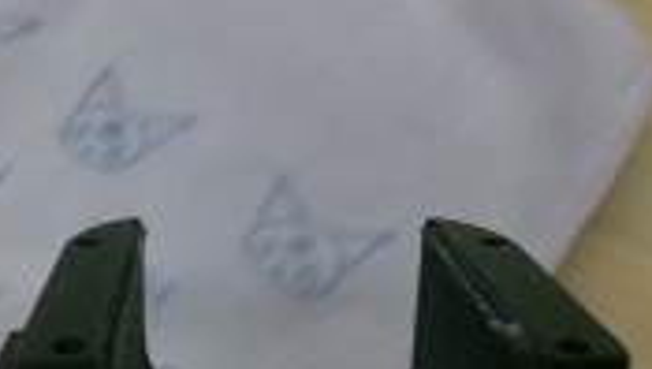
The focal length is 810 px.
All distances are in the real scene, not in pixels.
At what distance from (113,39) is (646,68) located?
128 millimetres

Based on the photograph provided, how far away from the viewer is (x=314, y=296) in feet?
0.532

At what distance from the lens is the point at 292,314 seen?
0.524 ft

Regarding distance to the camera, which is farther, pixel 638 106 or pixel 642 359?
pixel 638 106

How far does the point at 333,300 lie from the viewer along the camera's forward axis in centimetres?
16.2

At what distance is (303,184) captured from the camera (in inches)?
7.04

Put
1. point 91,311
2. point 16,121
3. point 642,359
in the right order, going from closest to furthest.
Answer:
point 91,311, point 642,359, point 16,121

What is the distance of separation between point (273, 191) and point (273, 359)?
0.040 m

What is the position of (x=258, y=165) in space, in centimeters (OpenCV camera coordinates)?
(-1.5, -0.4, 18.1)

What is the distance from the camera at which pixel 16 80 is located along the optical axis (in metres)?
0.194

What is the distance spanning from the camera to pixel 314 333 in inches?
6.19

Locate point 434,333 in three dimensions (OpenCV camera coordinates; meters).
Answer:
(0.012, 0.018, 0.098)

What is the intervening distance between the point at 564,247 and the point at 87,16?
129 mm

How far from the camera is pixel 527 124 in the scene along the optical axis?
0.191 metres

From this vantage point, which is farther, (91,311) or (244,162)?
(244,162)

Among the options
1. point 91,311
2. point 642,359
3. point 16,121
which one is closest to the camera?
point 91,311

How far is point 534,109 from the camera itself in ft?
0.636

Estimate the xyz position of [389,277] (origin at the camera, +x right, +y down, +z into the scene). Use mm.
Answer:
(12, 19, 166)

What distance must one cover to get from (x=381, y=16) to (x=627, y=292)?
0.292ft

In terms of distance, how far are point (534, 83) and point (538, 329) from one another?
12.9cm

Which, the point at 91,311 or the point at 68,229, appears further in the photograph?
the point at 68,229

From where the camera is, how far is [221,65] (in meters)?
0.199
